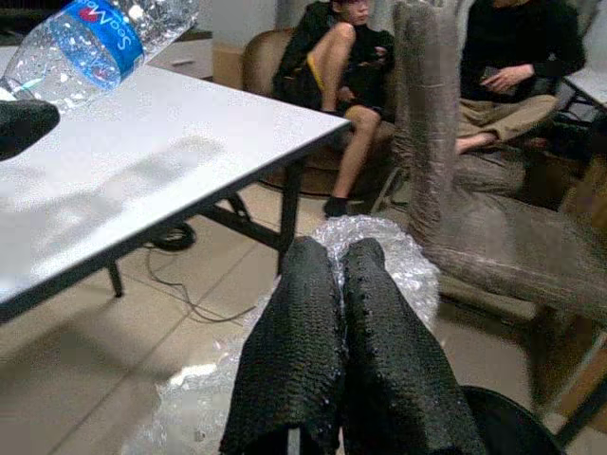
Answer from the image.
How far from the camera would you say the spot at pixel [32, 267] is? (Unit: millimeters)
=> approximately 269 millimeters
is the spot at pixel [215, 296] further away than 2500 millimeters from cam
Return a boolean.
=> false
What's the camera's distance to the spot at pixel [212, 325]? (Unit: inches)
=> approximately 43.6 inches
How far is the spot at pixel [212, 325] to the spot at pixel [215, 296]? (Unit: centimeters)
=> approximately 11.5 centimeters
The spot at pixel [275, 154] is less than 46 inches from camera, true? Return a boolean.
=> true
